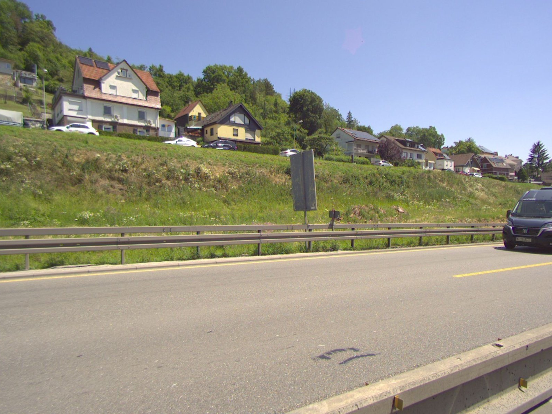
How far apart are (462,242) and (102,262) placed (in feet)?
46.7

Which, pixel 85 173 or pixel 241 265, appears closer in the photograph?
pixel 241 265

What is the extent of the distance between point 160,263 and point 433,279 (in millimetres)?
6280

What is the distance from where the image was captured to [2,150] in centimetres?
2037

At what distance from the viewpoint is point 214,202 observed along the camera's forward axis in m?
24.6

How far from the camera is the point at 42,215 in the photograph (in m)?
17.6

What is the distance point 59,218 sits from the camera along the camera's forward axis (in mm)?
17207

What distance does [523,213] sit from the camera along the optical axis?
14337 mm

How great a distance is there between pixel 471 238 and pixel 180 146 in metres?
26.8

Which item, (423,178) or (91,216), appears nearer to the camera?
(91,216)

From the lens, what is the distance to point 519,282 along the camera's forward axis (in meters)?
7.27

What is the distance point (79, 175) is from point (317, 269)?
19939 millimetres

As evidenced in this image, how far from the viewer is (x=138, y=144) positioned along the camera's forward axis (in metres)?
31.1

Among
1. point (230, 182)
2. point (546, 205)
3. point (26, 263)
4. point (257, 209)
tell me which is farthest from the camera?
point (230, 182)

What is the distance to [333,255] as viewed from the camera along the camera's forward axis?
34.4 ft

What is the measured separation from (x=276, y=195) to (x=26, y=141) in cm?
1910

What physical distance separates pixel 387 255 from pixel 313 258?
105 inches

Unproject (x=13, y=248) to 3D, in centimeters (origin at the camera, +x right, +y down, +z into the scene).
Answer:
(-568, 86, 730)

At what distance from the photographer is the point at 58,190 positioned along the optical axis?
20.1 m

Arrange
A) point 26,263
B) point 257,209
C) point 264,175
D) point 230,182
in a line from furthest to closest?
1. point 264,175
2. point 230,182
3. point 257,209
4. point 26,263

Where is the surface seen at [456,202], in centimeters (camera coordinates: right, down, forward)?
(2331, -57, 4400)

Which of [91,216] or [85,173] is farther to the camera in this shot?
[85,173]

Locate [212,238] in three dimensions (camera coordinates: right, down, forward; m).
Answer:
(-1.82, 0.87, 9.62)
